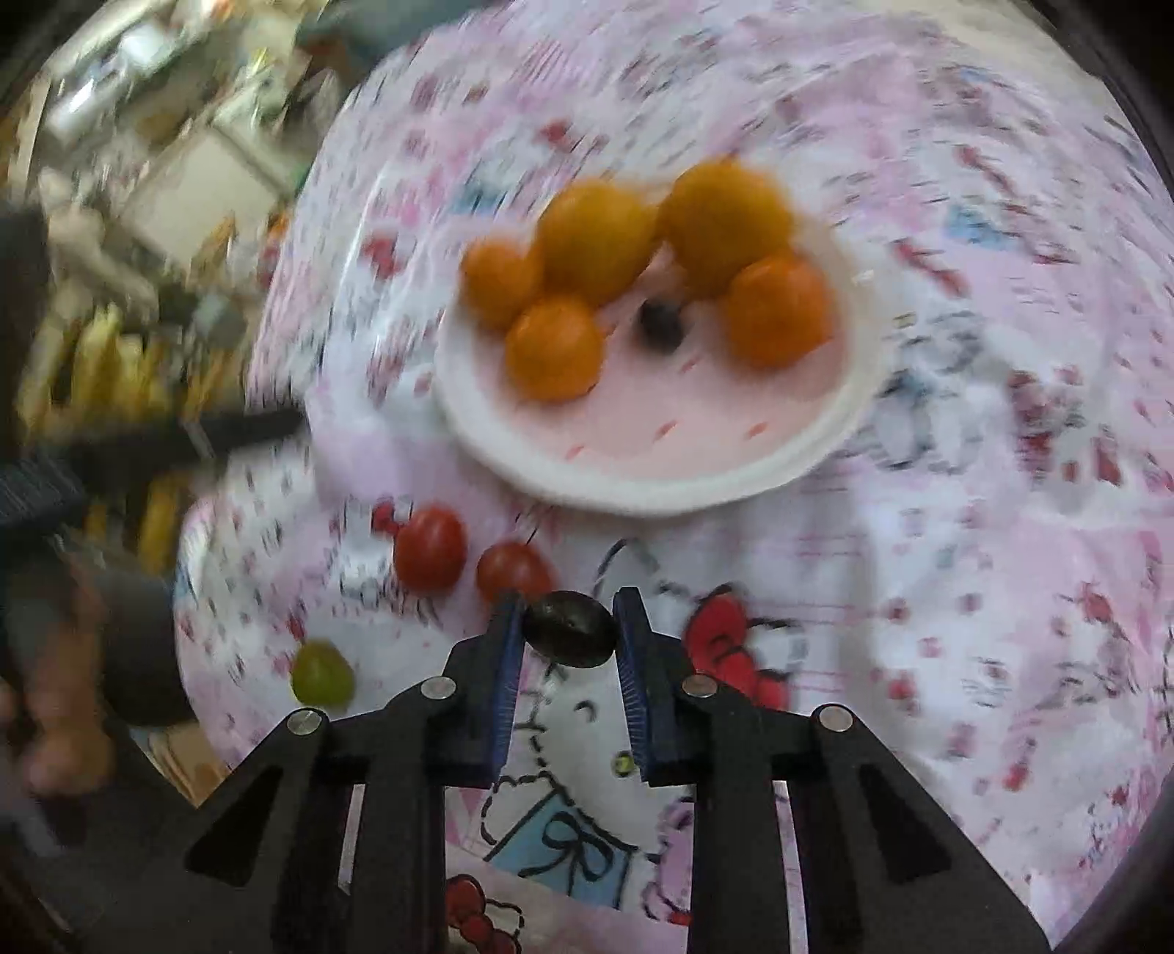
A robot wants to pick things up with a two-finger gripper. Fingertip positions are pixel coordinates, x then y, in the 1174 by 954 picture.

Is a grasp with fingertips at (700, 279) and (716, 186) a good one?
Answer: Yes

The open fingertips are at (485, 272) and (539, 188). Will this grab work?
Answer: No

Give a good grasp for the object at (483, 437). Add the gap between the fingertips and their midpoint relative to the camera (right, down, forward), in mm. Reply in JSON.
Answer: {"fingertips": [[677, 588], [681, 407]], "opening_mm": 65, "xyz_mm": [38, 1, 153]}

